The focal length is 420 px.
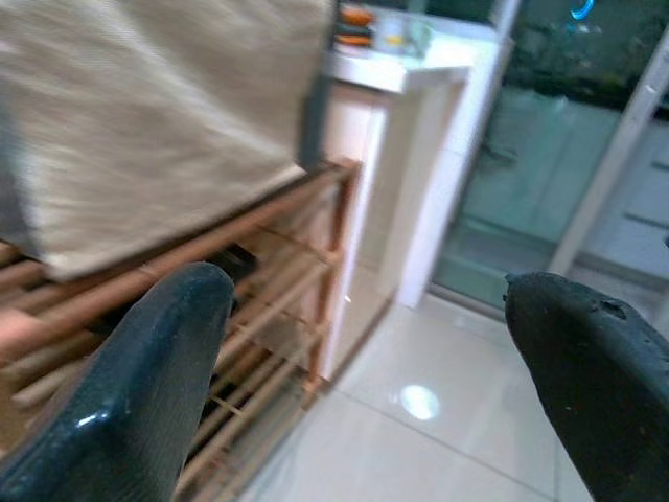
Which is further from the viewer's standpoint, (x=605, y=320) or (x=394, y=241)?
(x=394, y=241)

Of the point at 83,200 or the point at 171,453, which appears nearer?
the point at 171,453

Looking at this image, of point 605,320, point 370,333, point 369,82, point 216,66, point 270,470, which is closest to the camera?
point 605,320

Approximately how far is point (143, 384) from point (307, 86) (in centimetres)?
52.8

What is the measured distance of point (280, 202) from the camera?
57.3 centimetres

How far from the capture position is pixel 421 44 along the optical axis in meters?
0.999

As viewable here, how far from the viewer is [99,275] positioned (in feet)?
1.220

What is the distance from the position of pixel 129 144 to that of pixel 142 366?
0.332 meters

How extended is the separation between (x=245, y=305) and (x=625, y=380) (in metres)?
0.629

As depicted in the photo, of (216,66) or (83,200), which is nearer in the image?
(83,200)

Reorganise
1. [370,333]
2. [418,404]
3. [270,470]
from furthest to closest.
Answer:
[370,333] → [418,404] → [270,470]

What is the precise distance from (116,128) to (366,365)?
890 mm

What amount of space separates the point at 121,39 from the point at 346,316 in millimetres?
730

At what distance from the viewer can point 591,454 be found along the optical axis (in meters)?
0.075

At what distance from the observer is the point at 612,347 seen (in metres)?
0.067

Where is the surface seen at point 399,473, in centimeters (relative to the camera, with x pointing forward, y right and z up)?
(87.7, 13.8, -46.8)

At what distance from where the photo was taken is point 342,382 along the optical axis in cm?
103.5

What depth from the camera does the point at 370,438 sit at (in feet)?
3.043

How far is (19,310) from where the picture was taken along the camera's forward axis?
30.7cm

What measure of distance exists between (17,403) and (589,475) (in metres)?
0.395

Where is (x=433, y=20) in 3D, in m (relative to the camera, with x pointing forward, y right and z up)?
(1.068, 0.252, 0.566)

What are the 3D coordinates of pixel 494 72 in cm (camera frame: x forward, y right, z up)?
(104.6, 39.9, 42.6)

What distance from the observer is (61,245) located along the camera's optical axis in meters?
0.333
